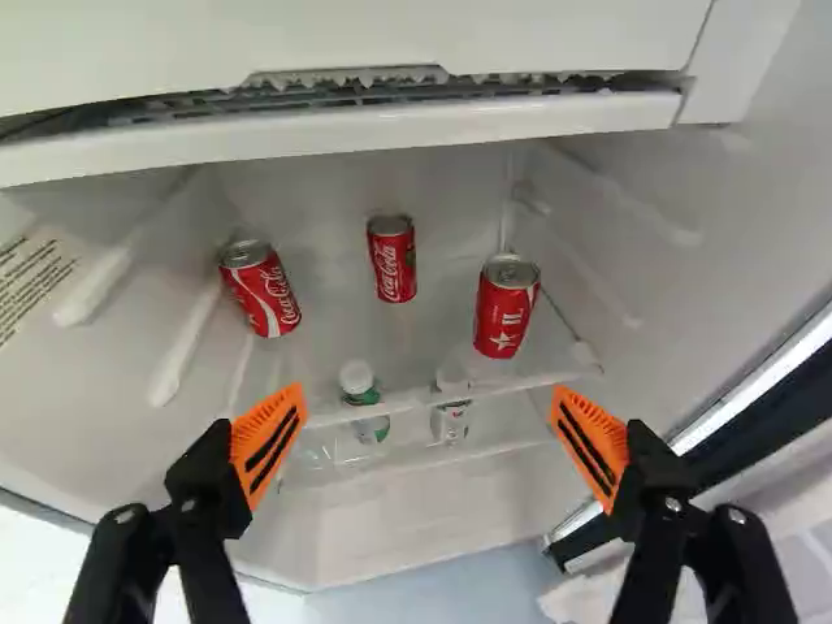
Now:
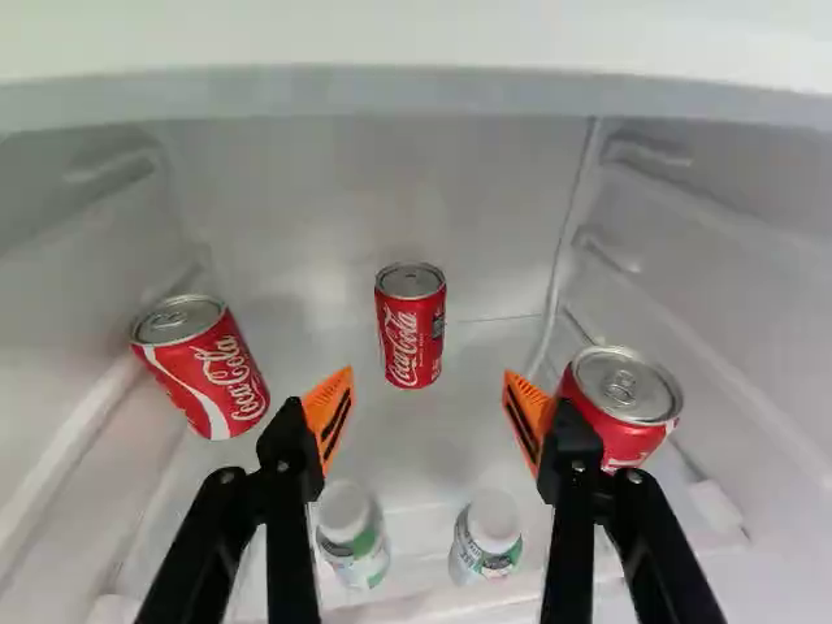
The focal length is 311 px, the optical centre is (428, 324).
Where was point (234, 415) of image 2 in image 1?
[282, 319]
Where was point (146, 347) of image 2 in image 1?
[232, 269]
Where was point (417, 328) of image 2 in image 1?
[396, 256]
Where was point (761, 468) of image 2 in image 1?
[603, 324]
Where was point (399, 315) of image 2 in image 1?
[383, 247]
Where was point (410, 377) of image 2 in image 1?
[394, 293]
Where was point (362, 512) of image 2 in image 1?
[368, 377]
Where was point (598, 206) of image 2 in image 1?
[524, 166]
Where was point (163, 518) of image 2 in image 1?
[245, 381]
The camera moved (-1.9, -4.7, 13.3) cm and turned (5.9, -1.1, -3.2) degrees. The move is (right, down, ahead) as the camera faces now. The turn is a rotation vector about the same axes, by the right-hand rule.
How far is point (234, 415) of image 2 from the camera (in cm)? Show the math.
In image 1: (282, 319)
Lens distortion: small
Without the rotation = (282, 319) rotated by (-5.9, 1.1, 3.2) degrees = (289, 343)
Parallax in y = 343 - 415 = -72 px
Pixels from centre = 343 - 324 = 19 px
Depth = (focal length × move down - pixels from centre × move ahead) / parallax = (311 × (-4.7) - 19 × 13.3) / (-72) = (-1461.7 - 252.7) / (-72) = -1714.4 / (-72) = 23.8 cm
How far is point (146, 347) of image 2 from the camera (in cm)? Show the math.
In image 1: (232, 269)
Lens distortion: small
Without the rotation = (232, 269) rotated by (-5.9, 1.1, 3.2) degrees = (245, 292)
Parallax in x = 245 - 146 = 99 px
Pixels from centre = 245 - 428 = -183 px
Depth = (focal length × move right - pixels from centre × move ahead) / parallax = (311 × (-1.9) - (-183) × 13.3) / 99 = (-590.9 - (-2433.9)) / 99 = 1843 / 99 = 18.6 cm
